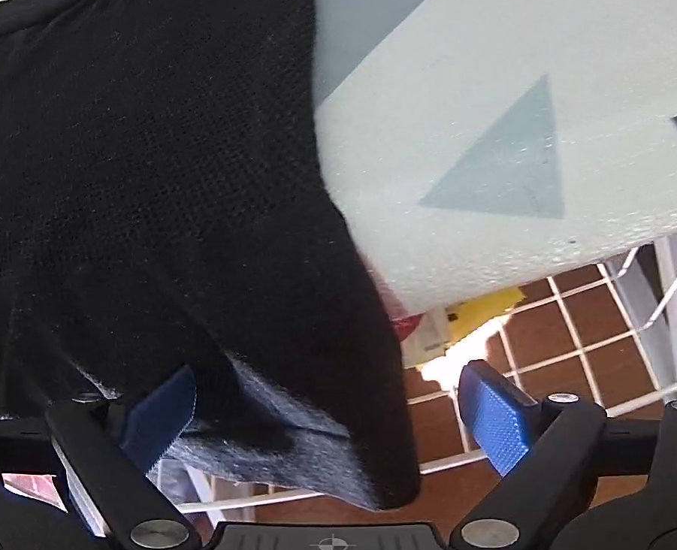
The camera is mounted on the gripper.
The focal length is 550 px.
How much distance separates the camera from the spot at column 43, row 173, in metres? 0.216 m
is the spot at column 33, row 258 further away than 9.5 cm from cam Yes
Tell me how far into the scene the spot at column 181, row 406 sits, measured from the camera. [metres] 0.120 m
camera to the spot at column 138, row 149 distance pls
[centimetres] 20.2 cm
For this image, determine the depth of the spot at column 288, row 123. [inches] 7.1 in
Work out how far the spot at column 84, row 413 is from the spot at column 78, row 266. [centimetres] 9.9 cm
